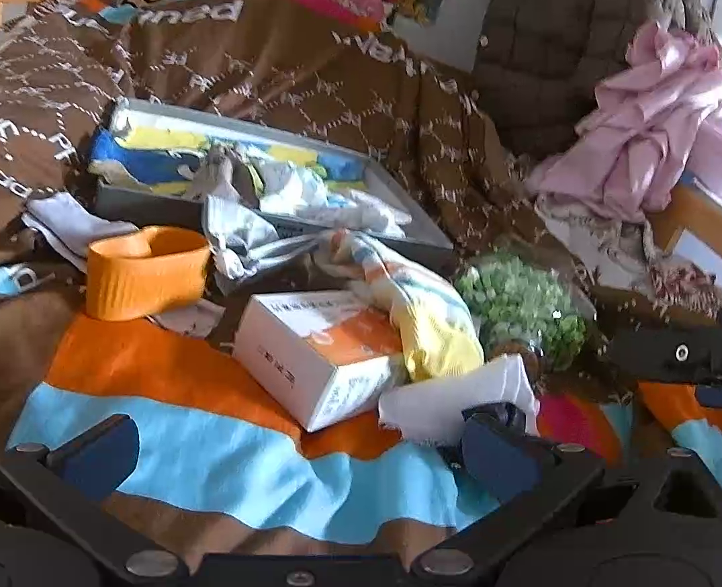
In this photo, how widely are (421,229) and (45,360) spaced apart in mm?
432

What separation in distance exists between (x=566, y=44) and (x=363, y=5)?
22.06 inches

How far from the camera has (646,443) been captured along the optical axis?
338 millimetres

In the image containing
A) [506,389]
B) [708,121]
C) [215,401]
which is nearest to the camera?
[215,401]

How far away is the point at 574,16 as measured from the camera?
33.91 inches

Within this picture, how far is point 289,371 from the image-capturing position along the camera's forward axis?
0.280m

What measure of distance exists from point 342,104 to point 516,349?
53.7 cm

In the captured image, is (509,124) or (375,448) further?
(509,124)

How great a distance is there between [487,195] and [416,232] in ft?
0.774

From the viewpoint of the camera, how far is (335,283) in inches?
15.65

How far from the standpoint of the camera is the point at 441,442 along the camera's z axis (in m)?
0.300

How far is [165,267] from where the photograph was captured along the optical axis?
0.925 feet

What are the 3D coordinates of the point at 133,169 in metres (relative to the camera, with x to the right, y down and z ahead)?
(-0.226, -0.127, 0.461)

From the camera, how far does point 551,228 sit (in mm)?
687

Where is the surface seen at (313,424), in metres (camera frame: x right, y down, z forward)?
(-0.026, 0.074, 0.276)

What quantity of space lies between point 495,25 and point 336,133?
1.858ft

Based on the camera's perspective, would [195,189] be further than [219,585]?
Yes

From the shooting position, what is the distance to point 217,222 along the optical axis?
349mm

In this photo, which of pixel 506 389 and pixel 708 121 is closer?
pixel 506 389

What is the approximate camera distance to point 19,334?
0.728 ft

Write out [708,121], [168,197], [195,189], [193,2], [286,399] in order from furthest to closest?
1. [193,2]
2. [708,121]
3. [195,189]
4. [168,197]
5. [286,399]

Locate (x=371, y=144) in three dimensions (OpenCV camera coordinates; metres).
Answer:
(0.019, -0.229, 0.757)

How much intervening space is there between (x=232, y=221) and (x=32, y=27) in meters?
0.579
